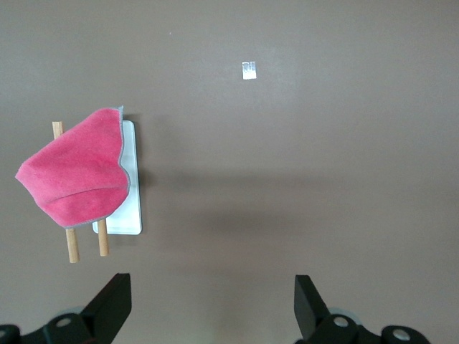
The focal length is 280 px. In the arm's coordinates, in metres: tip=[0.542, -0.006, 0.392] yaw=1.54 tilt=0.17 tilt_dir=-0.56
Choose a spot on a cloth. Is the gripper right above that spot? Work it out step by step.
Cloth: at (75, 178)
Spot straight below the gripper: (243, 159)
Gap right in the picture ≈ -0.256 m
Gap up in the picture ≈ -0.003 m
Picture right, in the arm's axes = (cos(yaw), sin(yaw)) = (cos(1.54), sin(1.54)) = (0.031, 1.000)
Picture up, in the arm's axes = (-sin(yaw), cos(yaw)) = (-1.000, 0.031)
Move = gap right × picture right + gap up × picture up = -0.256 × (0.031, 1.000) + (-0.003) × (-1.000, 0.031) = (-0.005, -0.256) m
Target = tip + move = (0.542, -0.006) + (-0.005, -0.256) = (0.537, -0.262) m
Length of the move = √((-0.005)² + (-0.256)²) = 0.256 m
Lined up (within 0.02 m)? 0.256 ≥ 0.02, so no
